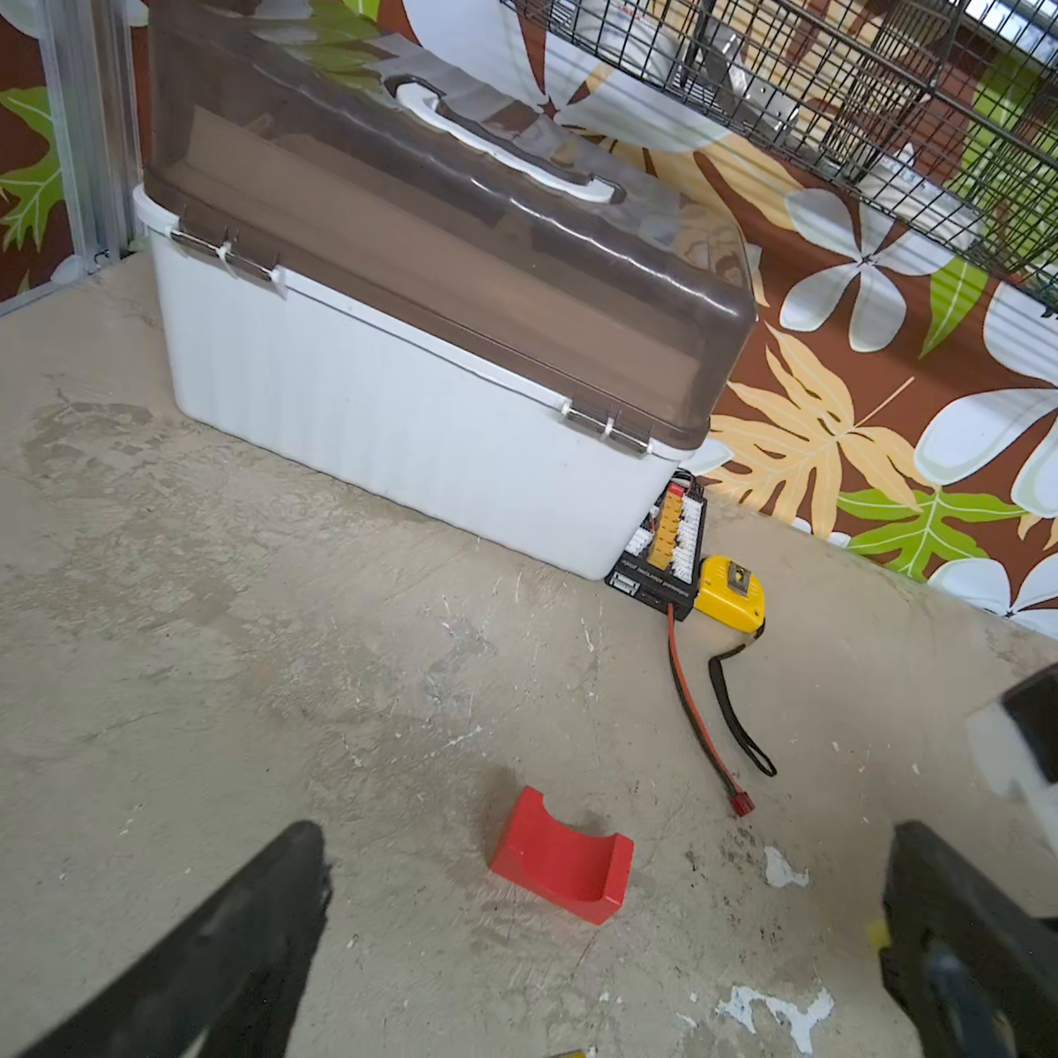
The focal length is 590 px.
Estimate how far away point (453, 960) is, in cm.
25.8
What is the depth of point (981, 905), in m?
0.074
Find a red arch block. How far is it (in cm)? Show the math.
Pixel: (572, 868)
Edge pixels: (507, 827), (626, 889)
Span in the image = sqrt((626 - 507)**2 + (889 - 827)**2) = 134 px
Real span ~ 6.2 cm
Depth = focal length * real span / span in the image = 590 * 6.2 / 134 = 27.3 cm
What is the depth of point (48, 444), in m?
0.343
